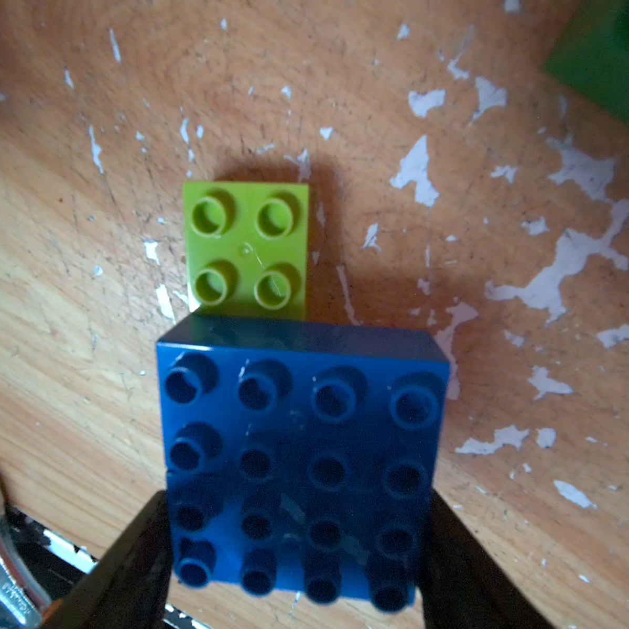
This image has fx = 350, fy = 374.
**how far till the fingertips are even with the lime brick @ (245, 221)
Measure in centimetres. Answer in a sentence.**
The fingertips would draw even with the lime brick @ (245, 221) after a forward move of 2.7 cm.

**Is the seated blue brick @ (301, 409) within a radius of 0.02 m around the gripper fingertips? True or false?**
false

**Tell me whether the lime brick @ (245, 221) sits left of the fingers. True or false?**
true

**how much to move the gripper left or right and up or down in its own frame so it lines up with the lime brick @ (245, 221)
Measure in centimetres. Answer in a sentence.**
The in-plane displacement from the gripper axis to the lime brick @ (245, 221) amounts to 1.4 cm left and 6.6 cm up.

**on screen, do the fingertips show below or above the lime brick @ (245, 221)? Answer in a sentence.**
In the image, the fingertips are below the lime brick @ (245, 221).

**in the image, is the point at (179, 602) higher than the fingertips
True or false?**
False.

